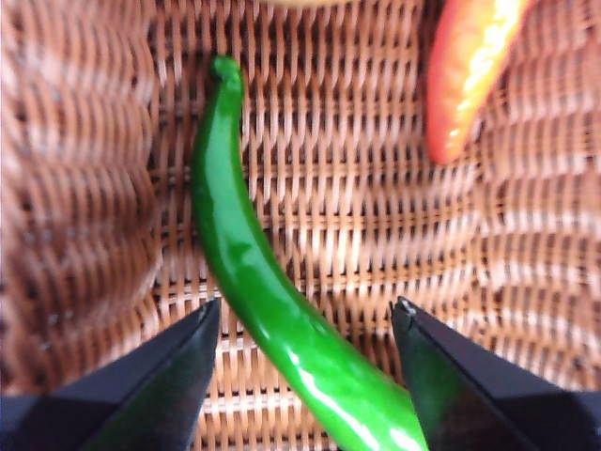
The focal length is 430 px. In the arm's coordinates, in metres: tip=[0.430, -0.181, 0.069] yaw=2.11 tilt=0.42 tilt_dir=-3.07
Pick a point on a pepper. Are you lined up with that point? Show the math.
Pepper: pixel (259, 290)
Going straight down, the gripper lands at: (302, 319)
Gap right in the image ≈ -0.013 m
Gap up in the image ≈ 0.009 m
Image right, in the arm's axes = (cos(yaw), sin(yaw)) = (cos(2.11), sin(2.11)) = (-0.513, 0.858)
Image up, in the arm's axes = (-sin(yaw), cos(yaw)) = (-0.858, -0.513)
Move = gap right * image right + gap up * image up = -0.013 * (-0.513, 0.858) + 0.009 * (-0.858, -0.513) = (-0.001, -0.016) m
Goal = tip + move = (0.430, -0.181) + (-0.001, -0.016) = (0.429, -0.197) m
Distance to move = sqrt((-0.001)^2 + (-0.016)^2) = 0.016 m
Lined up (within 0.02 m)? 0.016 < 0.02, so yes
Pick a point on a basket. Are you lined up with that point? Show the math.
Basket: pixel (564, 243)
Going straight down, the gripper lands at: (302, 319)
Gap right in the image ≈ 0.100 m
Gap up in the image ≈ 0.023 m
Image right, in the arm's axes = (cos(yaw), sin(yaw)) = (cos(2.11), sin(2.11)) = (-0.513, 0.858)
Image up, in the arm's axes = (-sin(yaw), cos(yaw)) = (-0.858, -0.513)
Move = gap right * image right + gap up * image up = 0.100 * (-0.513, 0.858) + 0.023 * (-0.858, -0.513) = (-0.071, 0.074) m
Goal = tip + move = (0.430, -0.181) + (-0.071, 0.074) = (0.359, -0.107) m
Distance to move = sqrt((-0.071)^2 + 0.074^2) = 0.103 m
Lined up (within 0.02 m)? 0.103 >= 0.02, so no
